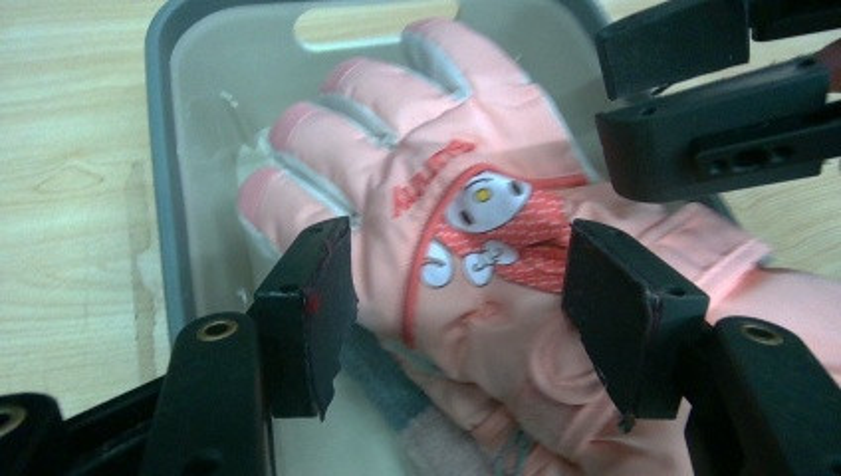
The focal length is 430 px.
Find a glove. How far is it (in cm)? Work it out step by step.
Pixel: (427, 149)
Endpoints: (419, 382), (583, 161)
Apparent size = √((583 - 419)² + (382 - 161)²) = 275 px
Physical size ≈ 9.0 cm
Depth = focal length × physical size / apparent size = 430 × 9.0 / 275 = 14.1 cm
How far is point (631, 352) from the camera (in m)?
0.074
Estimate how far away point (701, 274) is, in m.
0.105
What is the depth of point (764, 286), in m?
0.096
